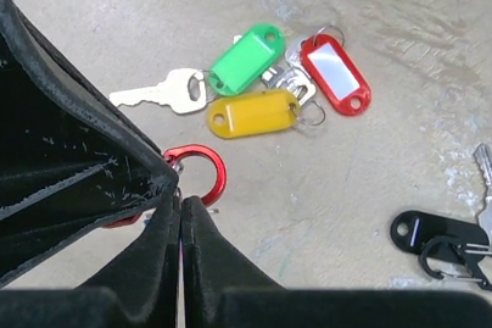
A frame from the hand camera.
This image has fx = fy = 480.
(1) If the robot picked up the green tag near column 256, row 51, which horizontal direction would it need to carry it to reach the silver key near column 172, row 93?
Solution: left
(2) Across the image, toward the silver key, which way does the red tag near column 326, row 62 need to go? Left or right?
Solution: left
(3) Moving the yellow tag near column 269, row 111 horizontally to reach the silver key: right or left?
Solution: left
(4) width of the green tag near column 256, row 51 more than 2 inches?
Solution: no
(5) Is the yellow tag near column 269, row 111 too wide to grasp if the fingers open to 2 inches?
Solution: no
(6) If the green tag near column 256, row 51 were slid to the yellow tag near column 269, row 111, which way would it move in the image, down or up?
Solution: down
